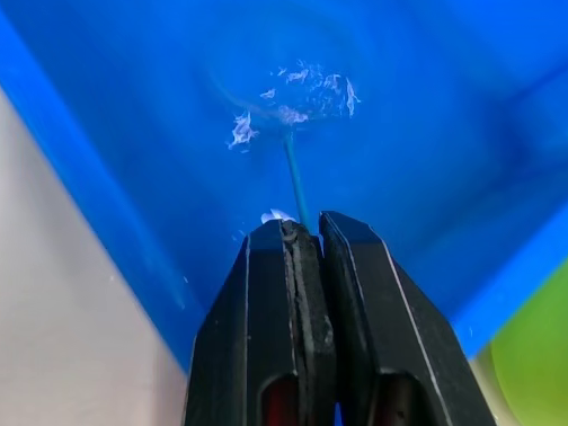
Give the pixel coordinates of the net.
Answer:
(283,112)

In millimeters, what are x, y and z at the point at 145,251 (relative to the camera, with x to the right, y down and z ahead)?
(-31, 9, 98)

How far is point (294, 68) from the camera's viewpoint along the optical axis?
7.50 inches

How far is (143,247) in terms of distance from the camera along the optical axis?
98 mm

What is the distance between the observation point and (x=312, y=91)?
0.190m

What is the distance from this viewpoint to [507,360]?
201 millimetres

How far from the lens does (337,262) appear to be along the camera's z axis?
7.3 cm

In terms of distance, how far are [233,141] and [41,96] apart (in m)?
0.083

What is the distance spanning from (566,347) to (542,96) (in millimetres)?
116

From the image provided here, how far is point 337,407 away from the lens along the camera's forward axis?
68mm

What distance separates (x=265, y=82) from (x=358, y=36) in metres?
0.055

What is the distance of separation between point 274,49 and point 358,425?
0.539 feet

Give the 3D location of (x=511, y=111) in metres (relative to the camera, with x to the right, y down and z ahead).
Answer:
(0.114, -0.051, 0.221)

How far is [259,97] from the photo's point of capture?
7.19 inches

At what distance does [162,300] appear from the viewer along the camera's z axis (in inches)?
3.80

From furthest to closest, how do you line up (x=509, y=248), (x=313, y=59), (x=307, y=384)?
(x=313, y=59) > (x=509, y=248) > (x=307, y=384)

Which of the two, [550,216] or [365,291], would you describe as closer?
[365,291]

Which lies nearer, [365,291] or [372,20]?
[365,291]
